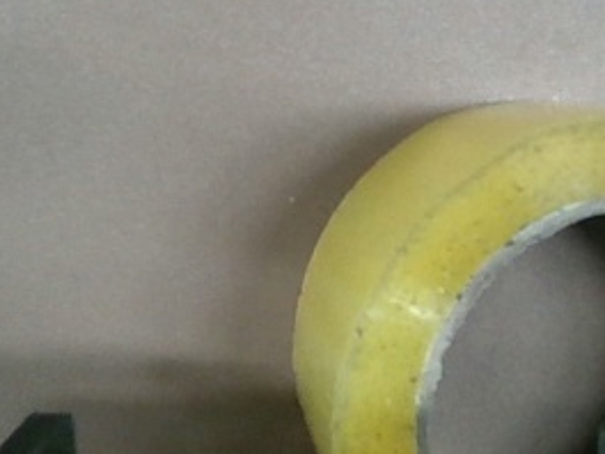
What depth does the camera see point (512, 230) at in inches? No need to be exact. Reply in plain English.
It's about 6 inches away.
Give me the direct distance from point (65, 345) to point (482, 395). In inches, please. No need to be exact. Reply in plain English.
Close to 4 inches.
Where along the depth axis is point (576, 122), counting from the camera in inches? No need to be exact. Reply in plain English.
Somewhere near 6 inches.
What depth does the camera see point (395, 74) at in inches? No need to be exact. Reply in plain English.
Depth: 7 inches.
Taking depth into account, what's the distance between point (395, 74) and point (21, 196) in inches? No need to be exact. Reply in plain English.
3 inches or so.
